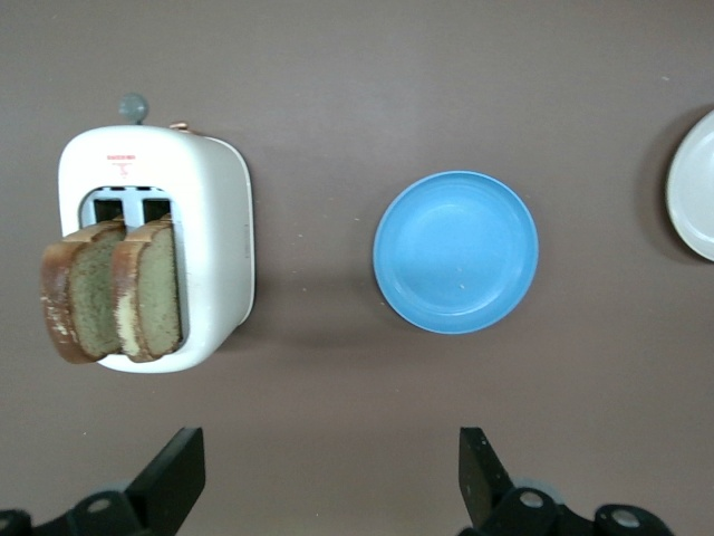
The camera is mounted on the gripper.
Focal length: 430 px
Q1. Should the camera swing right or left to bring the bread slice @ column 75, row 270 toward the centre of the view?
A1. Left.

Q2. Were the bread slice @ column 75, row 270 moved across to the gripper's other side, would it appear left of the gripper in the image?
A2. No.

